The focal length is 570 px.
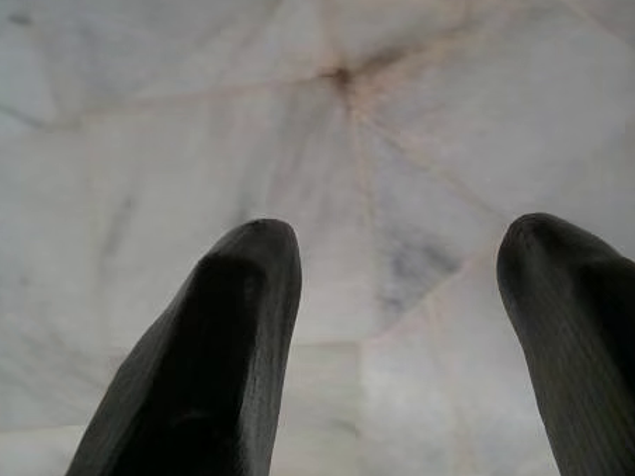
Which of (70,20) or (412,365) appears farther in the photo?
(70,20)

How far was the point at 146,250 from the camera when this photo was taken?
2.666 ft

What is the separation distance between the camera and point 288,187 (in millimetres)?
725

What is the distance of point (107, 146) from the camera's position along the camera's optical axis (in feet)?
2.709

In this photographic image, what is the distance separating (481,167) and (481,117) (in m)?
0.058

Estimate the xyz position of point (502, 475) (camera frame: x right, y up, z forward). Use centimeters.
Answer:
(21.3, -27.4, 66.1)

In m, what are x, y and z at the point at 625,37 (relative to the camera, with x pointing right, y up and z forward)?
(0.342, 0.223, 0.596)

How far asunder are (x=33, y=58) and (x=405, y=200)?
59.2cm

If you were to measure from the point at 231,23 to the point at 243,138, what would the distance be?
16.4 centimetres

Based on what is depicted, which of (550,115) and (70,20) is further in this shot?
(70,20)

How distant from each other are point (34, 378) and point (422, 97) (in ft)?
2.240

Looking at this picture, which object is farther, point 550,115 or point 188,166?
point 188,166

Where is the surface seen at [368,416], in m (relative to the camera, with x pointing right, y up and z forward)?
(0.063, -0.216, 0.704)

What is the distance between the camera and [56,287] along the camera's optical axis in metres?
0.855

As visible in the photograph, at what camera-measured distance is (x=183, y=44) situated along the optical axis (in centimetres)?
79.3

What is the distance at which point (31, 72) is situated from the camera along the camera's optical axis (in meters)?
0.851

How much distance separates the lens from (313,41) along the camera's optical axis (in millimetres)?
719

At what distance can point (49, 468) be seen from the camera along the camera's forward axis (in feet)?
2.875

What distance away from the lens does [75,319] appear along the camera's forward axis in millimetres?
849

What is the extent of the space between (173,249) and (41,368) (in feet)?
0.905

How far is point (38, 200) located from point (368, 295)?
1.672 ft
